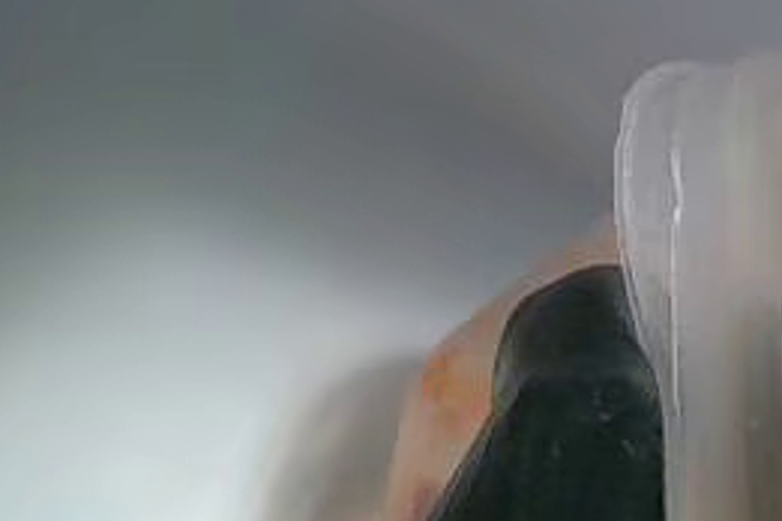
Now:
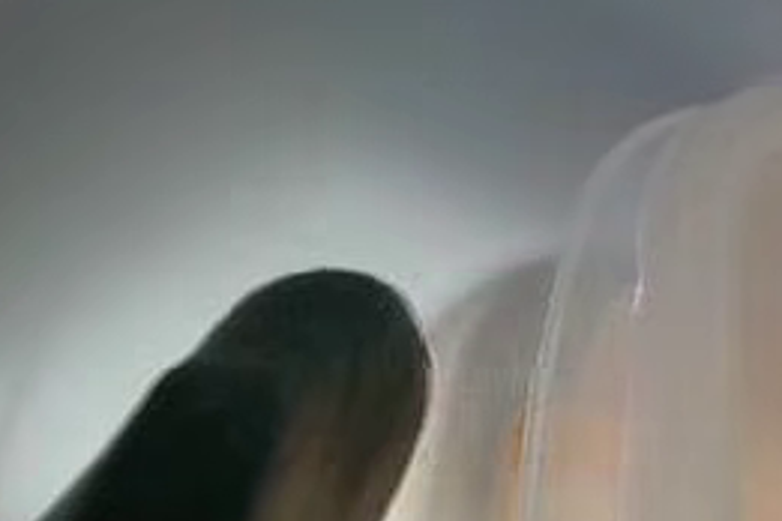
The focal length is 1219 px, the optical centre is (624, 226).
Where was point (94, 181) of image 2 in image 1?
out of view
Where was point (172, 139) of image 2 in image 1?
out of view
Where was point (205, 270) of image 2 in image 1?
[15, 303]
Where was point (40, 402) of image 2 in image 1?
out of view
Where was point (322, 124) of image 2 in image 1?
[110, 168]
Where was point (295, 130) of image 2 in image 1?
[86, 176]
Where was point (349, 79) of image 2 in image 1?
[132, 127]
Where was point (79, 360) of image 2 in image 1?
out of view
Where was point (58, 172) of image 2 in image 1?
out of view
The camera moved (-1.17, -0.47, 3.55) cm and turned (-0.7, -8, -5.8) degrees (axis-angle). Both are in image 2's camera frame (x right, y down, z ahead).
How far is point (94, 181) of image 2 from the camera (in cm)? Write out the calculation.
Same point in image 1: out of view, so can't triangulate
Depth by eye ~ 15.7 cm
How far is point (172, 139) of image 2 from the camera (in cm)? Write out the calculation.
Same point in image 1: out of view, so can't triangulate
Depth by eye ~ 16.9 cm
